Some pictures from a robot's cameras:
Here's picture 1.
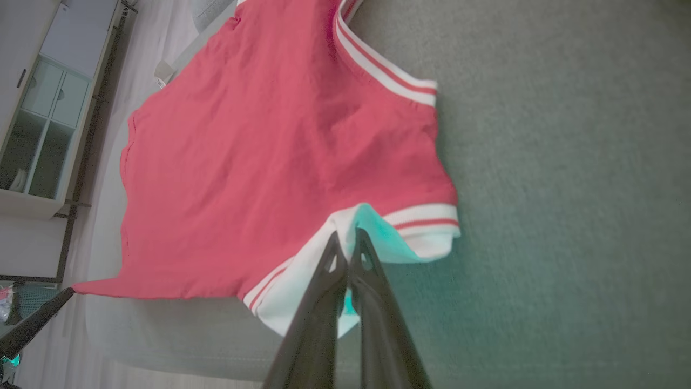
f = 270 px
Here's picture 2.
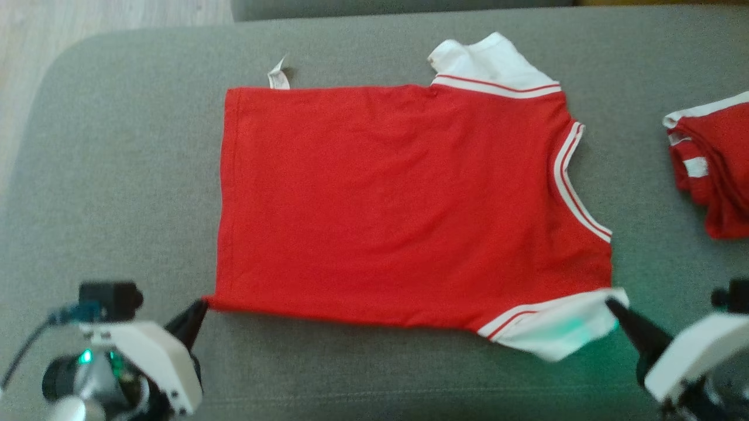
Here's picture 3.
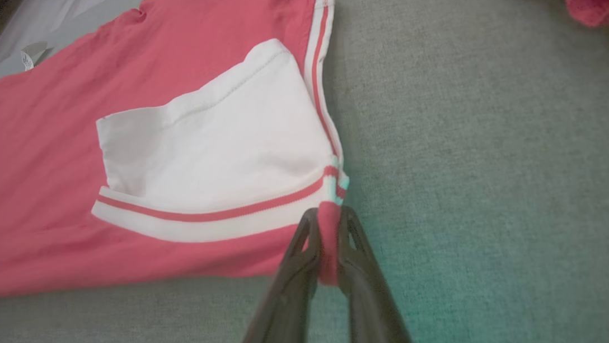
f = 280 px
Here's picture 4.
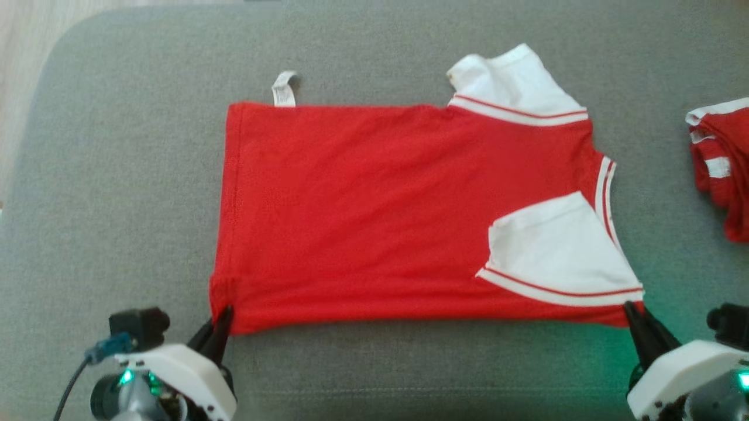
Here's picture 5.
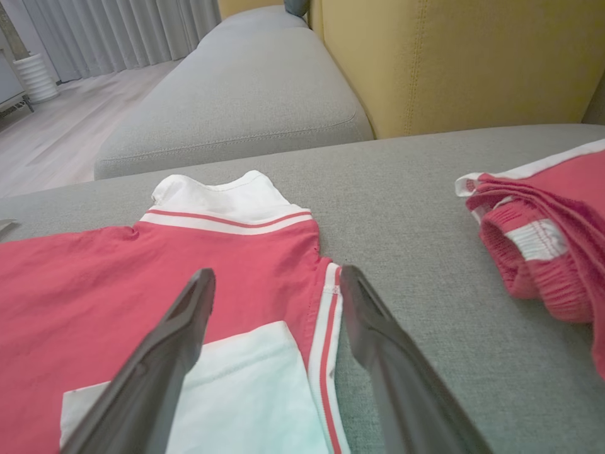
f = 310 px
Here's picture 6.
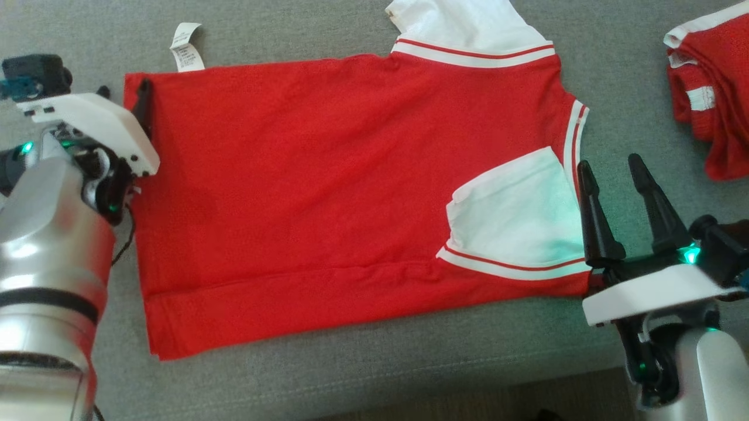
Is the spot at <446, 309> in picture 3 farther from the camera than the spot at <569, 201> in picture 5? nope
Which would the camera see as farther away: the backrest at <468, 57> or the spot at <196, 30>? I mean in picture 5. the spot at <196, 30>
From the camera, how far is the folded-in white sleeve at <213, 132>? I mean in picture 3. ~6.7 inches
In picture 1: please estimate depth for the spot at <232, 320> ~9.6 inches
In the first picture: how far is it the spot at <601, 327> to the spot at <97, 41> ~122.8 inches
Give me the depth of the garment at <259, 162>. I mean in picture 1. ~8.8 inches
